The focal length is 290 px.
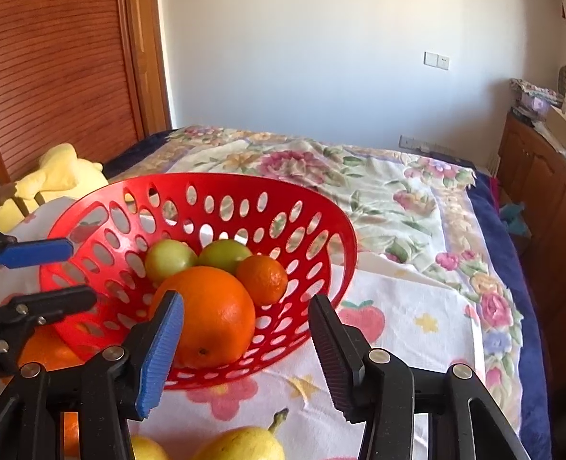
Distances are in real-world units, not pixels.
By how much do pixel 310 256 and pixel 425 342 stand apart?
5.66 inches

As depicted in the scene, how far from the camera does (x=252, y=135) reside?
1.308 m

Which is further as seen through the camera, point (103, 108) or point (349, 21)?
point (349, 21)

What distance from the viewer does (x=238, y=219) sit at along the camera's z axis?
1.018ft

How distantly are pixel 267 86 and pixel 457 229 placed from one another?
5.252ft

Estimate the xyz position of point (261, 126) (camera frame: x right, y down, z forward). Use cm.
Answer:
(-14.9, -77.0, 210.2)

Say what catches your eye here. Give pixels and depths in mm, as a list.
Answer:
- yellow plush toy (47, 182): 552 mm
- small mandarin (263, 280): 237 mm
- wooden wardrobe (14, 72): 496 mm
- red perforated basket (320, 210): 254 mm
- floral quilt (348, 177): 1058 mm
- cloth-covered table (411, 320): 268 mm

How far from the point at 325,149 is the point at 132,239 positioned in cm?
105.0

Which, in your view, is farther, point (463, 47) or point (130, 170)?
point (463, 47)

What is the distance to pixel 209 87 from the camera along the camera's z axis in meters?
1.992

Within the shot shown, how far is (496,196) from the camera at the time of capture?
1022 mm

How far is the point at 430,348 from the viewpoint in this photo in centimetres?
24.1

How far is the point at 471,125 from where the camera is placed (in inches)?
63.67

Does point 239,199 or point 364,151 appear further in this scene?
point 364,151

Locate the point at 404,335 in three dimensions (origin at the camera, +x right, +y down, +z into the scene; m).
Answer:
(0.120, 0.101, 0.254)

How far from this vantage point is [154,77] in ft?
6.141

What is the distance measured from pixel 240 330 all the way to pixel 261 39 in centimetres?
201.1

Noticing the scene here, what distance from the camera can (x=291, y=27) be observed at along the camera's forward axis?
1.583 m
